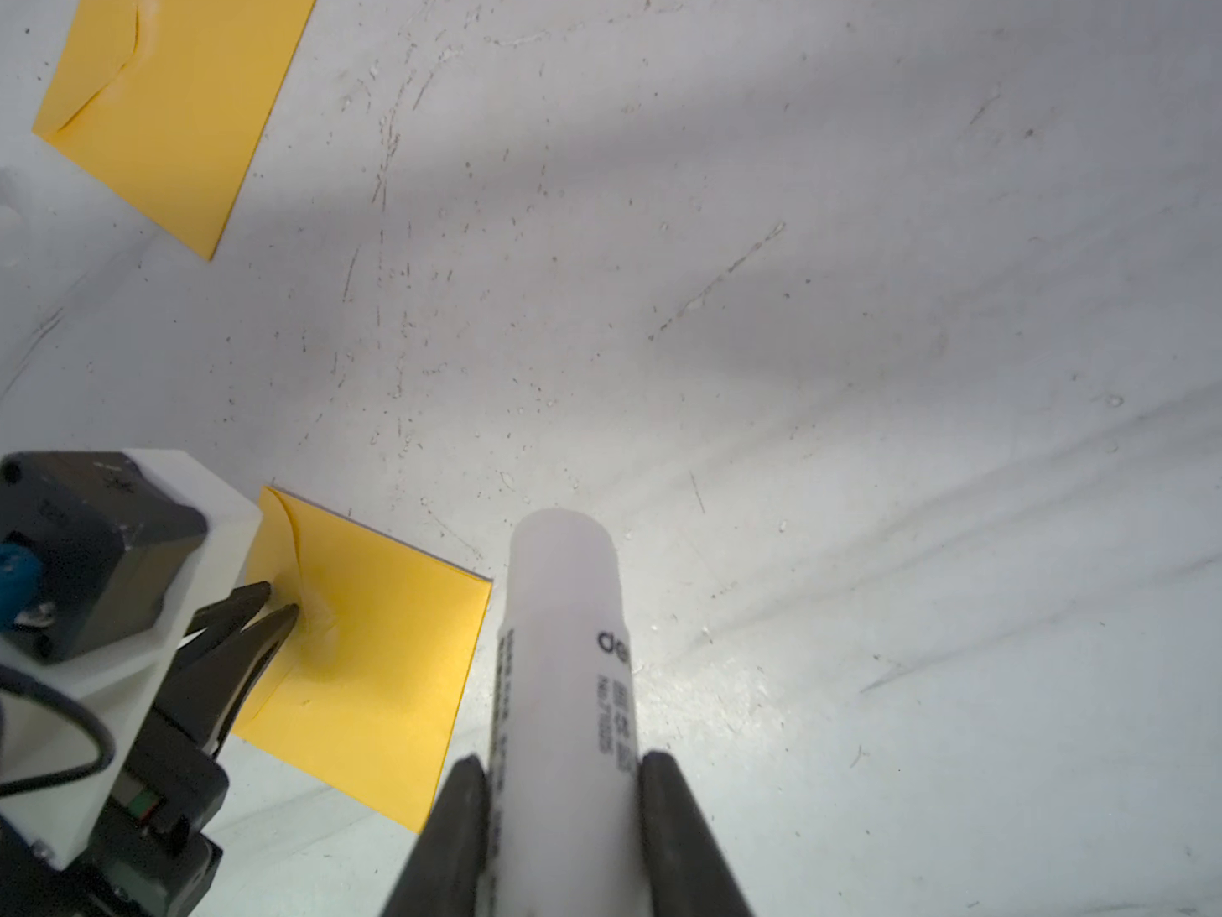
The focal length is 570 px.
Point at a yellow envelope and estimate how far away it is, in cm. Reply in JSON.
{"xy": [352, 702], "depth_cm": 24.3}
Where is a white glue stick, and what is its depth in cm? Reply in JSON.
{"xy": [564, 894], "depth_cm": 6.8}
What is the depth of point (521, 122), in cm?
20.3
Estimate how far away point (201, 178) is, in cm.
23.9
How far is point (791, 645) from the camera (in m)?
0.196
